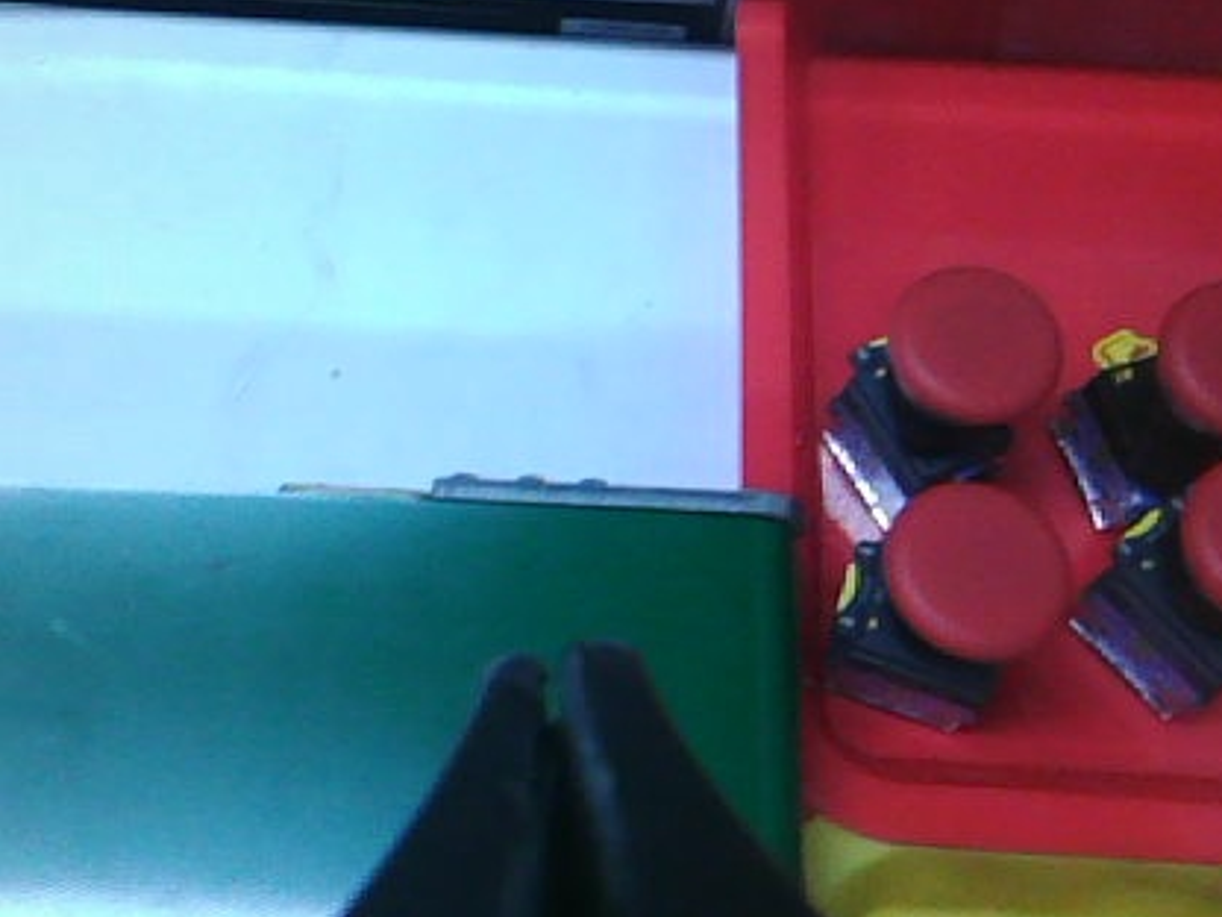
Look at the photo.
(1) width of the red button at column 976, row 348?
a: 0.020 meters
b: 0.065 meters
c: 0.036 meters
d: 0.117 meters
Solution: c
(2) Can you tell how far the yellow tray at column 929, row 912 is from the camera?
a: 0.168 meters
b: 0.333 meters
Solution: b
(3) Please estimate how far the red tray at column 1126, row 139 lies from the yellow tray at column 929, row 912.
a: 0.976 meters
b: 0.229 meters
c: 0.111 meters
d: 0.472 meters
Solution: b
